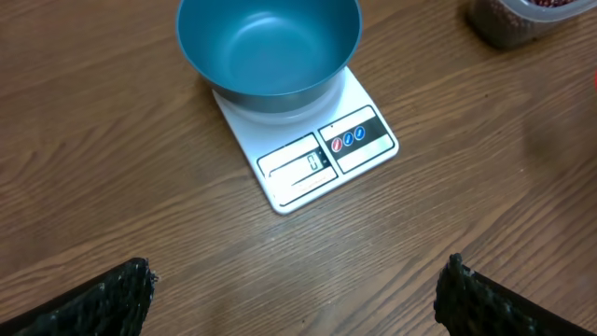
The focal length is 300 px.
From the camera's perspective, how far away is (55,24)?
15.64 inches

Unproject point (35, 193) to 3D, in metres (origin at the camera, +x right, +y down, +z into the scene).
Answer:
(-0.279, 0.027, 0.318)

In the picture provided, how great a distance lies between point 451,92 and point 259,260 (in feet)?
0.990

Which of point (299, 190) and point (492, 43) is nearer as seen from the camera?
point (299, 190)

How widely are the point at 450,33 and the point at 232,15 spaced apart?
0.943 feet

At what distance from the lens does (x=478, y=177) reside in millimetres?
335

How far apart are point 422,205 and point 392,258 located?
6.6cm

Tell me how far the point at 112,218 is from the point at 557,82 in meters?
0.551

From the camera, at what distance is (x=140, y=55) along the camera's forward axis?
0.383 m

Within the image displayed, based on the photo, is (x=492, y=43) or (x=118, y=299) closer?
(x=118, y=299)

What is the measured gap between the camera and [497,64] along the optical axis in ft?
1.278

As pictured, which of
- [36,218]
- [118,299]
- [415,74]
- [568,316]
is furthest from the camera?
[415,74]

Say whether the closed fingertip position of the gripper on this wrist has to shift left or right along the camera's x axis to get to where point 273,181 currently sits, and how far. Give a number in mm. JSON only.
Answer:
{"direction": "left", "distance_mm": 25}

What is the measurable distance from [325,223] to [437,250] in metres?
0.118

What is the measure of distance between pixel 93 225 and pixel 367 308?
0.938ft

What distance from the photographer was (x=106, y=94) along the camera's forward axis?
0.361 m

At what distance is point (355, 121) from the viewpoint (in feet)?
1.089

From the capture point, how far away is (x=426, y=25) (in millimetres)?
410

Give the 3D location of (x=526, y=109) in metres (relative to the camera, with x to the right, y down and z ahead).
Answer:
(0.278, -0.072, 0.367)

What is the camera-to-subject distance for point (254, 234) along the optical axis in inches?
12.14

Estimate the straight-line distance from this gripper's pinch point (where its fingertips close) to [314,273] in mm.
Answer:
214

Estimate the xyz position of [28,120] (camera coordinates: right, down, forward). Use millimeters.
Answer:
(-314, -55, 347)

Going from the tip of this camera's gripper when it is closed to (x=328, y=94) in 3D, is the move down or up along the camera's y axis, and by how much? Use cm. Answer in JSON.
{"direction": "up", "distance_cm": 11.2}

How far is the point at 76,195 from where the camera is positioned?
31.8 cm

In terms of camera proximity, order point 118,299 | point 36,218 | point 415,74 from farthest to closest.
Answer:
1. point 415,74
2. point 36,218
3. point 118,299

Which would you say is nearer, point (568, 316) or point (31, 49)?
point (568, 316)

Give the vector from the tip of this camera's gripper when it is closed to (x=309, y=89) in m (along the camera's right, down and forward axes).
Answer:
(0.009, -0.099, 0.154)
